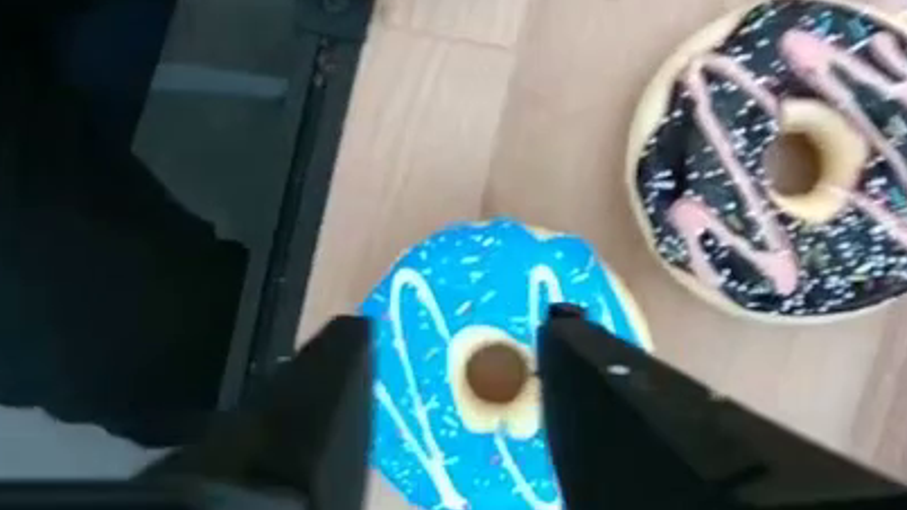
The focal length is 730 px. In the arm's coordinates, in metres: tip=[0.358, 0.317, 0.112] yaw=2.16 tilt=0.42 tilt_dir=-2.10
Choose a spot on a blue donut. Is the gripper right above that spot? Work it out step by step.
Blue donut: pixel (483, 371)
Spot straight below the gripper: (485, 284)
Error right in the image ≈ 0.000 m
Error up in the image ≈ -0.024 m
Image right, in the arm's axes = (cos(yaw), sin(yaw)) = (cos(2.16), sin(2.16)) = (-0.556, 0.831)
Image up, in the arm's axes = (-sin(yaw), cos(yaw)) = (-0.831, -0.556)
Move = error right × image right + error up × image up = 0.000 × (-0.556, 0.831) + (-0.024) × (-0.831, -0.556) = (0.020, 0.013) m
Target = tip + move = (0.358, 0.317) + (0.020, 0.013) = (0.378, 0.330) m
Distance to move = √(0.020² + 0.013²) = 0.024 m
Lined up (within 0.02 m)? 0.024 ≥ 0.02, so no
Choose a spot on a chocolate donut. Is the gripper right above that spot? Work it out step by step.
Chocolate donut: pixel (806, 156)
Spot straight below the gripper: (485, 284)
Error right in the image ≈ 0.083 m
Error up in the image ≈ 0.034 m
Image right, in the arm's axes = (cos(yaw), sin(yaw)) = (cos(2.16), sin(2.16)) = (-0.556, 0.831)
Image up, in the arm's axes = (-sin(yaw), cos(yaw)) = (-0.831, -0.556)
Move = error right × image right + error up × image up = 0.083 × (-0.556, 0.831) + 0.034 × (-0.831, -0.556) = (-0.074, 0.050) m
Target = tip + move = (0.358, 0.317) + (-0.074, 0.050) = (0.284, 0.367) m
Distance to move = √((-0.074)² + 0.050²) = 0.089 m
Lined up (within 0.02 m)? 0.089 ≥ 0.02, so no
